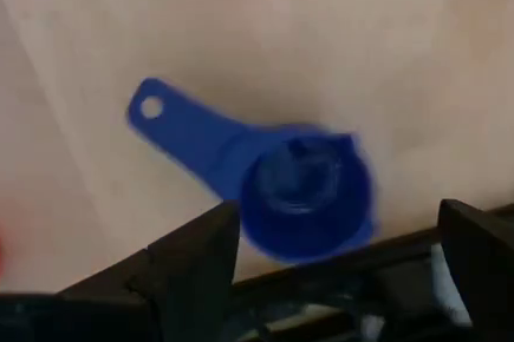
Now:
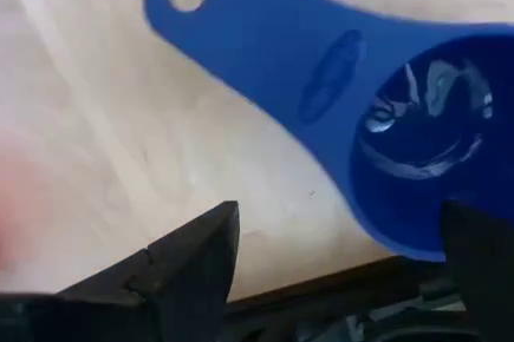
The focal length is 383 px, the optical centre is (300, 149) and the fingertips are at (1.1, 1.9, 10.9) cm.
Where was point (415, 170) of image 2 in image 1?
[292, 205]
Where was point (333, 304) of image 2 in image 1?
[245, 299]
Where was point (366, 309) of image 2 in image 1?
[265, 302]
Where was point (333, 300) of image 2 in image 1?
[245, 296]
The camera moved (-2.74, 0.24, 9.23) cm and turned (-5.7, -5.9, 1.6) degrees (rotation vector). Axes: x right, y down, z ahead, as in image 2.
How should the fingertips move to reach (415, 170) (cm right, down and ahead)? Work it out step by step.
In image 1: (292, 205)
Lens distortion: small
Without the rotation = (292, 205) rotated by (5.7, 5.9, -1.6) degrees = (332, 166)
Shift in x = 332 − 415 = -83 px
Pixels from centre = 332 − 300 = 32 px
Depth = (focal length × move right − pixels from centre × move ahead) / shift = (383 × (-2.74) − 32 × 9.23) / (-83) = (-1049.42 − 295.36) / (-83) = -1344.78 / (-83) = 16.2 cm
Right of the camera = (x − centre x) × depth / focal length = (415 − 300) × 16.2 / 383 = 4.9 cm
Down from the camera = (y − centre y) × depth / focal length = (170 − 149) × 16.2 / 383 = 0.9 cm
From the fingertips = (right, down, depth) − fingertips = (4.9, 0.9, 16.2) − (1.1, 1.9, 10.9) = (3.8, -1.0, 5.3) cm
Between the fingers? no
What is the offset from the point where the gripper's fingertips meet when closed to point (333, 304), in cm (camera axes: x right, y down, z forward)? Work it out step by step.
In image 1: (245, 299)
Lens distortion: small
Without the rotation = (245, 299) rotated by (5.7, 5.9, -1.6) degrees = (289, 256)
Shift in y = 256 − 304 = -48 px
Pixels from centre = 256 − 149 = 107 px
Depth = (focal length × move down − pixels from centre × move ahead) / shift = (383 × 0.24 − 107 × 9.23) / (-48) = (91.92 − 987.61) / (-48) = -895.69 / (-48) = 18.7 cm
Right of the camera = (x − centre x) × depth / focal length = (333 − 300) × 18.7 / 383 = 1.6 cm
Down from the camera = (y − centre y) × depth / focal length = (304 − 149) × 18.7 / 383 = 7.6 cm
From the fingertips = (right, down, depth) − fingertips = (1.6, 7.6, 18.7) − (1.1, 1.9, 10.9) = (0.5, 5.7, 7.8) cm
Between the fingers? no
